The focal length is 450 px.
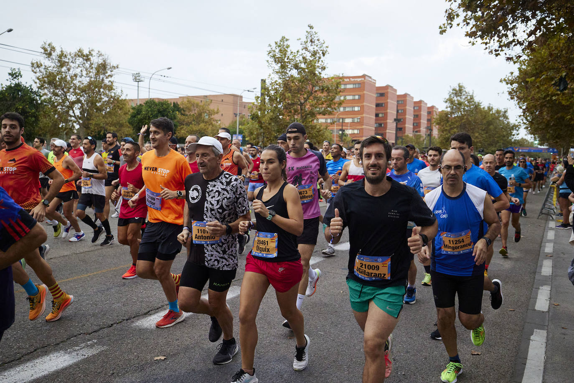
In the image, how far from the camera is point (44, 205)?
4.80 meters

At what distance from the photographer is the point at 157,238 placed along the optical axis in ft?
15.8

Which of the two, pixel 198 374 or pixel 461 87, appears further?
pixel 461 87

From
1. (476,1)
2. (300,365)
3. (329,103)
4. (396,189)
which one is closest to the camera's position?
(396,189)

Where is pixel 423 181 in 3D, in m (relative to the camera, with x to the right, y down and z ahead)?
(2.35, -0.18, 7.67)

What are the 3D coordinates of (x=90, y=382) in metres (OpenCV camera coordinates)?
(-1.57, 1.52, 3.55)

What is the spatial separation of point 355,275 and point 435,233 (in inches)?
25.8

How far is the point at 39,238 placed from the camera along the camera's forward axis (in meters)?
2.37

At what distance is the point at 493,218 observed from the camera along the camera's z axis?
385 cm

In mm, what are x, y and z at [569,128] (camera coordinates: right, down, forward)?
(12683, -2840, 20000)

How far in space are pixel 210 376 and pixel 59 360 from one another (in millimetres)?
1369

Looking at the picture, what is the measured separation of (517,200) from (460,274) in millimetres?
4822

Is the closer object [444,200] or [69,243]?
[444,200]

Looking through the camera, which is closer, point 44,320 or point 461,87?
point 44,320

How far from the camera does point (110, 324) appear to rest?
15.7 ft

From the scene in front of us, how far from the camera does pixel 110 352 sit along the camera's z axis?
13.5 feet

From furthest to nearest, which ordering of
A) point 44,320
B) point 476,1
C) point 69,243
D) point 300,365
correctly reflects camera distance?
point 69,243 → point 476,1 → point 44,320 → point 300,365

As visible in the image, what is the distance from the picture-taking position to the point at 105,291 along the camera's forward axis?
5.90m

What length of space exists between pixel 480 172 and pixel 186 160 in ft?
11.1

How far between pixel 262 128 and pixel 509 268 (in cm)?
2447

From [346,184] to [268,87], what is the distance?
91.2ft

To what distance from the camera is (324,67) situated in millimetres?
29422

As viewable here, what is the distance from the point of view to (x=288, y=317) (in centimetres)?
380
